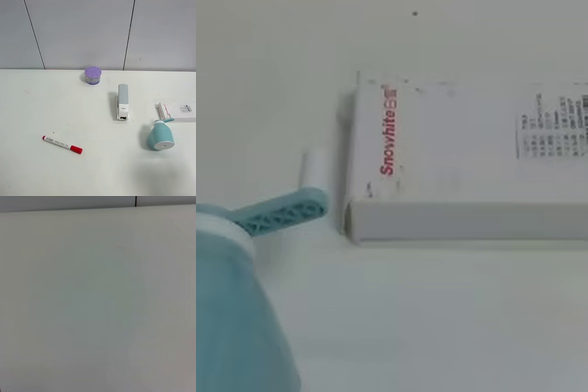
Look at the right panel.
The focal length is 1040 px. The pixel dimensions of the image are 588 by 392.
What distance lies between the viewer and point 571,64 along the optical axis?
516 millimetres

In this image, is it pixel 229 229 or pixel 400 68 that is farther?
pixel 400 68

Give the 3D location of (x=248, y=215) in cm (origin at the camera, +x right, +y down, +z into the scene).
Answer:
(-5.0, 0.7, 37.2)

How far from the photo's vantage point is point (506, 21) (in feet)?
1.76

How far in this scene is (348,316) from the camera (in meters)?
0.43

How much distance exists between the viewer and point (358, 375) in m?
0.41

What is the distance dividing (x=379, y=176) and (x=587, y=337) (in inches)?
4.30

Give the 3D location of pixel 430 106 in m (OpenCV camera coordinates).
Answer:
(0.017, -0.040, 0.463)

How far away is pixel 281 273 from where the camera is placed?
17.45 inches

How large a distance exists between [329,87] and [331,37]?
0.04m

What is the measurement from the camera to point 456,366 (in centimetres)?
41.2

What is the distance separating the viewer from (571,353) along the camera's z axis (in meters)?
0.41

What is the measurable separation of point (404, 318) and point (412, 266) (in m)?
0.03

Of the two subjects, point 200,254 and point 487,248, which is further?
point 487,248

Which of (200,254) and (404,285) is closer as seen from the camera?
(200,254)

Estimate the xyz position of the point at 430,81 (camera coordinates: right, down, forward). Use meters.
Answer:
(0.017, -0.051, 0.472)

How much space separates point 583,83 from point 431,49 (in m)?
0.09

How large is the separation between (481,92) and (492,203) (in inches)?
2.40

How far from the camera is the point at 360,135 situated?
45.3cm

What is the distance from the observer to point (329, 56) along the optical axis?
1.722ft

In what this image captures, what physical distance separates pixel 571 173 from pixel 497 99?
0.171 feet
